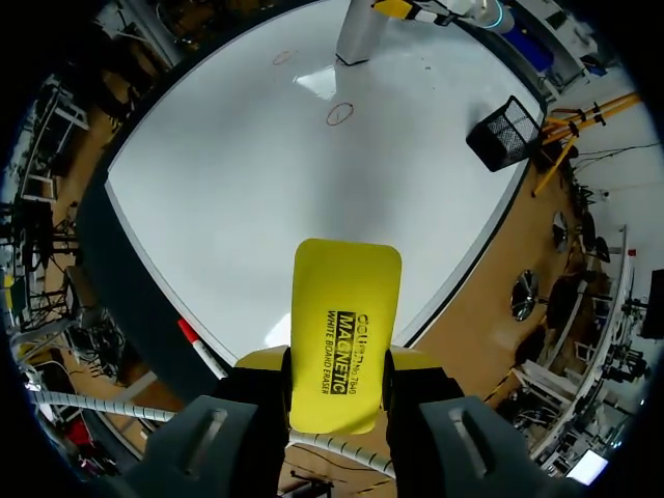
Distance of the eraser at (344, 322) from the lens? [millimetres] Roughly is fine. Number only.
106
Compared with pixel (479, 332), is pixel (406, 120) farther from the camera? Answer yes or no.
no
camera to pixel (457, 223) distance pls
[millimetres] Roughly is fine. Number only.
267
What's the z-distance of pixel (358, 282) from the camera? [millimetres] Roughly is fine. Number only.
108
